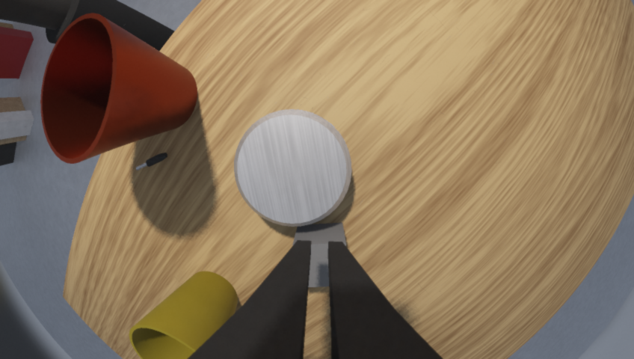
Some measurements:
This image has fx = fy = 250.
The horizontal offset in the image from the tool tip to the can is two centimetres to the left.
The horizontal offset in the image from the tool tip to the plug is sixteen centimetres to the left.
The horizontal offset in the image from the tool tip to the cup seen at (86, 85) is seventeen centimetres to the left.
